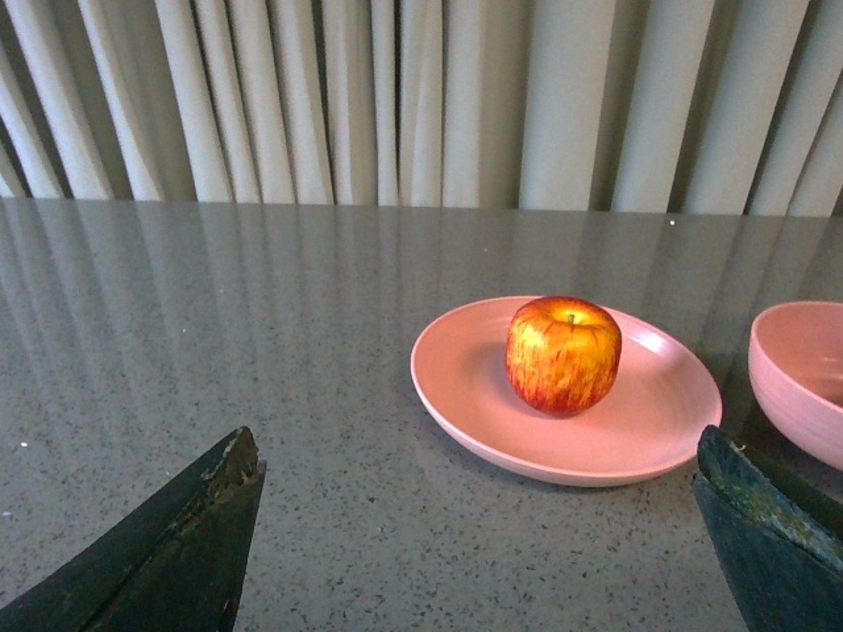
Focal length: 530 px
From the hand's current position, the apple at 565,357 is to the right.
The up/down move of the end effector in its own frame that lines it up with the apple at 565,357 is 97mm down.
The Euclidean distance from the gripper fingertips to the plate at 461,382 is 260mm.
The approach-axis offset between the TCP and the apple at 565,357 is 171mm.
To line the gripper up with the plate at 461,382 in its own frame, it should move 19mm right and 145mm down.
